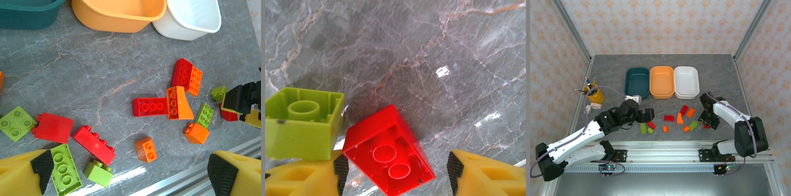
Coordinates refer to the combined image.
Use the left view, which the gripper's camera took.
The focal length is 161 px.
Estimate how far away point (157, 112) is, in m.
0.290
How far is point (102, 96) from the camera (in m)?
0.268
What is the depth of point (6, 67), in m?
0.214
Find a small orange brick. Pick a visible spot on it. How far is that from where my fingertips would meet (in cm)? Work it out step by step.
Where the fingertips would meet: at (130, 157), depth ≈ 9.4 cm
Small orange brick: at (145, 149), depth ≈ 25.7 cm
Ahead = object depth − fingertip depth = 25.7 − 9.4 = 16.3 cm
Right of the fingertips ≈ 2.6 cm
Down from the fingertips ≈ 4.7 cm
Distance = √(ahead² + right² + down²) = √(16.3² + 2.6² + 4.7²) = 17.2 cm
